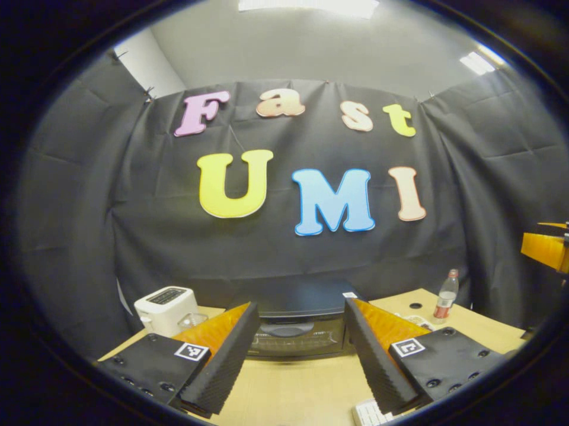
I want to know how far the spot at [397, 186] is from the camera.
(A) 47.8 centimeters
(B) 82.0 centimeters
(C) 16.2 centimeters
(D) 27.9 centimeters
(B)
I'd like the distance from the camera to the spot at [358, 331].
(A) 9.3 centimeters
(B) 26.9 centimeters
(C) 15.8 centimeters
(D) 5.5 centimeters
(A)
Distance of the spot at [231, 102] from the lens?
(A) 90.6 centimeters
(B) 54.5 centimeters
(A)
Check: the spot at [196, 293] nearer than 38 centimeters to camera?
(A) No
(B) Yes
(A)
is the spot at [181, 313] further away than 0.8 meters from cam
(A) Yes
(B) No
(B)
